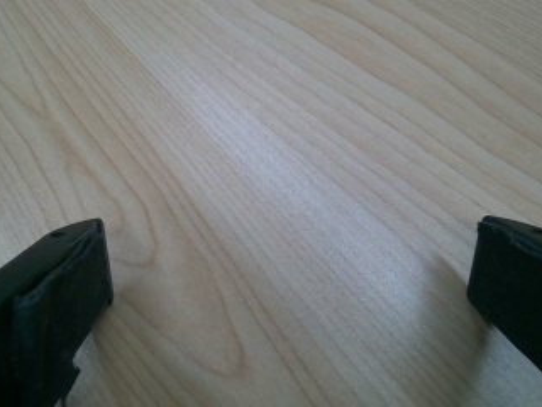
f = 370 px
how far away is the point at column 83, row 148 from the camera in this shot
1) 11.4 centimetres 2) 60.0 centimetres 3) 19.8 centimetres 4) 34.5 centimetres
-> 1
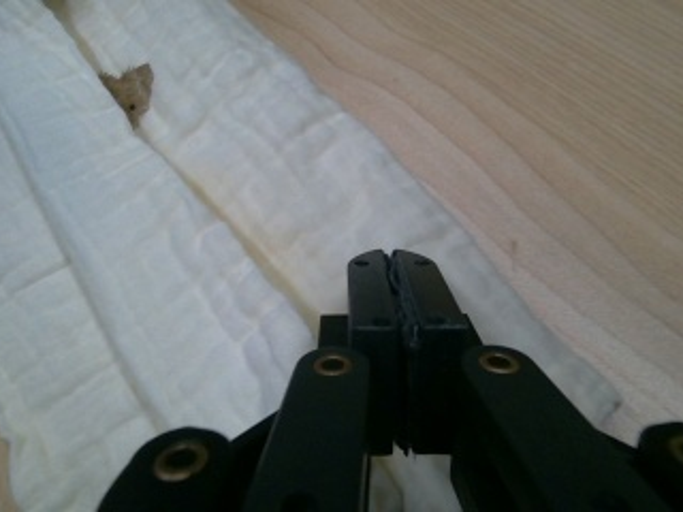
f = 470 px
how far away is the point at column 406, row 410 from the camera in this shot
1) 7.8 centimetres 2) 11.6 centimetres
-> 1
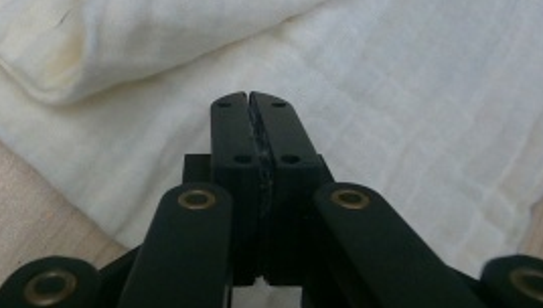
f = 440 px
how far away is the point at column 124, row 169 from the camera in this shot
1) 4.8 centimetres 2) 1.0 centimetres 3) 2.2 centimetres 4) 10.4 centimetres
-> 4
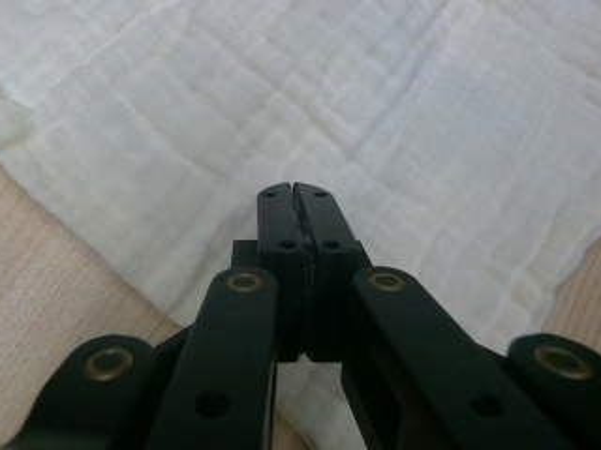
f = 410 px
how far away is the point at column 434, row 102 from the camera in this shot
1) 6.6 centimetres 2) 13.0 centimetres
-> 2
